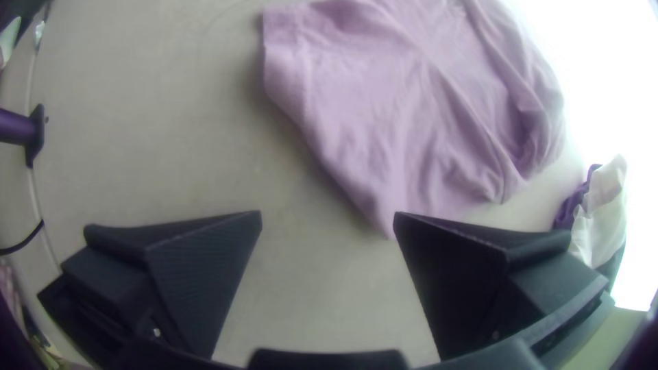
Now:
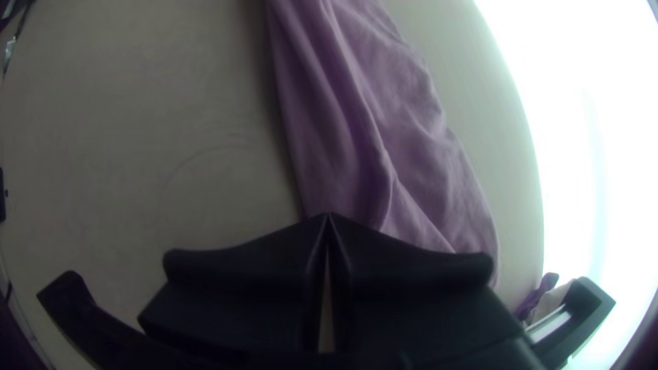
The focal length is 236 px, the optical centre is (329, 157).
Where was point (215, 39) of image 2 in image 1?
out of view
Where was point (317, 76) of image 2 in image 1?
out of view
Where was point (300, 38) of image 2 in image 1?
out of view
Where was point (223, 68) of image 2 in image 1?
out of view
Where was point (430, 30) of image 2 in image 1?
out of view
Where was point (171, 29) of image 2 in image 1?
out of view
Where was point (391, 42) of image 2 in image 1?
out of view
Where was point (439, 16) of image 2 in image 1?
out of view
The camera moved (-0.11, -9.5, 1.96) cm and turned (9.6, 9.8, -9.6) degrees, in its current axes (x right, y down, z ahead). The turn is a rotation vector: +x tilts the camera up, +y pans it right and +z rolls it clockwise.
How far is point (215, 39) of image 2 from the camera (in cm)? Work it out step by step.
Same point in image 1: out of view, so can't triangulate
Estimated depth ≈ 13.1 cm
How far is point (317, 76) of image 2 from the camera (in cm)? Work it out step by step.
Same point in image 1: out of view, so can't triangulate
Estimated depth ≈ 12.5 cm
